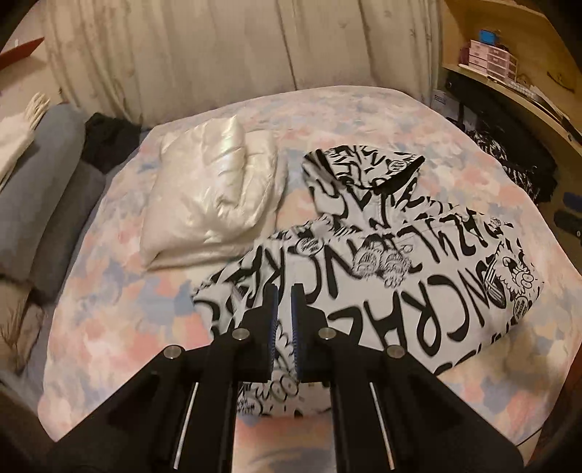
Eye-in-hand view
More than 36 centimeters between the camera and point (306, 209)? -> Yes.
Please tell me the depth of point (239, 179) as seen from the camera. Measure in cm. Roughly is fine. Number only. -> 41
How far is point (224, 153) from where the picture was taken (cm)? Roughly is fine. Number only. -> 42
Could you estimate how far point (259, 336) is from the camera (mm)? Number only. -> 81
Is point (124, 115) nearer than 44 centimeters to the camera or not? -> No.
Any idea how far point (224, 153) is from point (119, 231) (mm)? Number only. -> 432
